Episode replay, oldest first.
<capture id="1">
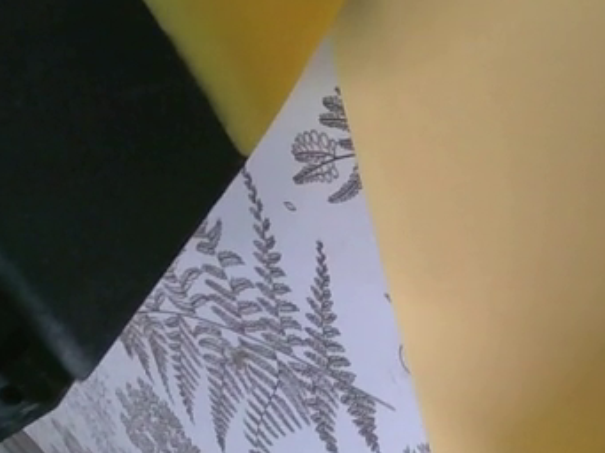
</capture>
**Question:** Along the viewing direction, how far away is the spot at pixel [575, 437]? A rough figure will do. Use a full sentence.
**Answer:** From the lens, the spot at pixel [575, 437] is about 0.10 meters away.

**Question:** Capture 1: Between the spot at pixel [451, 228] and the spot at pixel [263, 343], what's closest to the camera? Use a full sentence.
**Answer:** When the spot at pixel [451, 228] and the spot at pixel [263, 343] are compared by distance to the camera, the closer is the spot at pixel [451, 228].

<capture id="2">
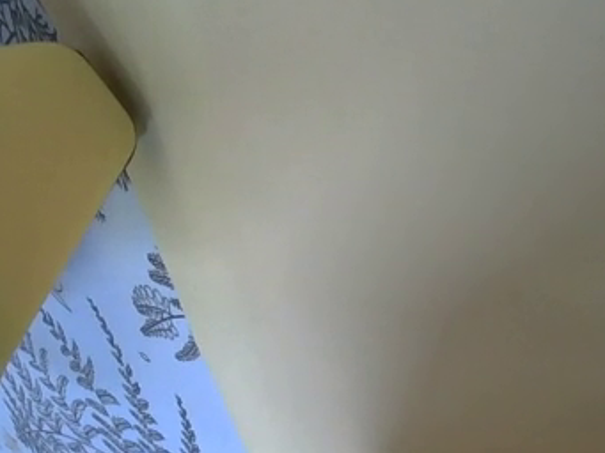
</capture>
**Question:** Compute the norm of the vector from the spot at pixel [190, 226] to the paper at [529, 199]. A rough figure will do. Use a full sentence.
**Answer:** A string stretched from the spot at pixel [190, 226] to the paper at [529, 199] would measure 0.05 meters.

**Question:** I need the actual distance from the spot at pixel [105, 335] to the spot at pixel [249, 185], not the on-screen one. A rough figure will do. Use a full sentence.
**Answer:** As the crow flies, the spot at pixel [105, 335] to the spot at pixel [249, 185] is 0.07 meters.

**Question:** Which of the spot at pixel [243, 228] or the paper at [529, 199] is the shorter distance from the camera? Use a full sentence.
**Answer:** Of the two, the spot at pixel [243, 228] and the paper at [529, 199], the one nearest the camera is the paper at [529, 199].

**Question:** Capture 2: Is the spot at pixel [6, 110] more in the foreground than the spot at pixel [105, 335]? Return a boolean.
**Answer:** True

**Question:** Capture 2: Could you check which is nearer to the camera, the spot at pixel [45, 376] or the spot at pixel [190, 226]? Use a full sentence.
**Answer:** In the depth comparison of the spot at pixel [45, 376] and the spot at pixel [190, 226], the closer one is the spot at pixel [190, 226].

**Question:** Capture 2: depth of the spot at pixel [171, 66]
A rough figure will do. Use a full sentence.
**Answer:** Measured from the camera, the spot at pixel [171, 66] is 0.08 meters away.

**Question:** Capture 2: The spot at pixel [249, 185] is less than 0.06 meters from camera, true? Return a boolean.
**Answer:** False

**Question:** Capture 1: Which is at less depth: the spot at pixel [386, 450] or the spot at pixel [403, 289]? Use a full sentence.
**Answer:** Between the spot at pixel [386, 450] and the spot at pixel [403, 289], the lens is nearest to the spot at pixel [403, 289].

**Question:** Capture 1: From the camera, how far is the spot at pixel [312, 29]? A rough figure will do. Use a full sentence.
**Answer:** Along the camera's viewing axis, the spot at pixel [312, 29] is 0.09 meters out.

